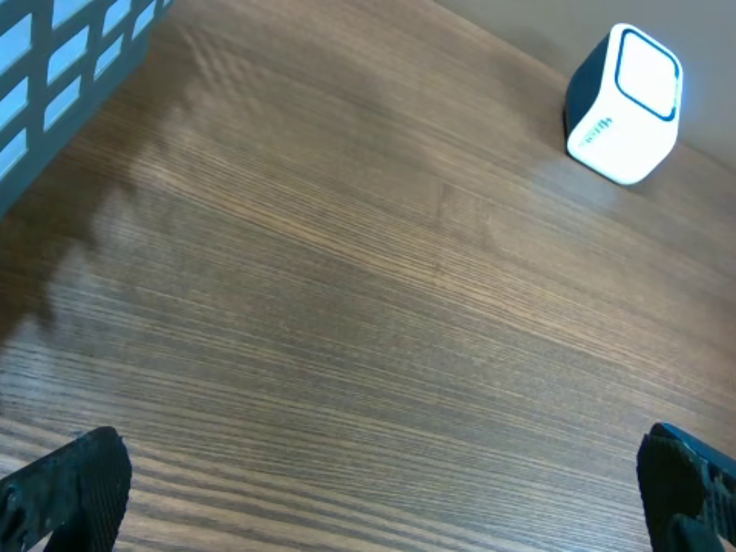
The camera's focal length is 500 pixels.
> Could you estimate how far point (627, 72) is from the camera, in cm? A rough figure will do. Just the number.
43
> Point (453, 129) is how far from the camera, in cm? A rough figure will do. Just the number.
40
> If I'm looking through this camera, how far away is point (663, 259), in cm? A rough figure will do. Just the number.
43
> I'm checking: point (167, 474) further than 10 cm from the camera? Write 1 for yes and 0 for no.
1
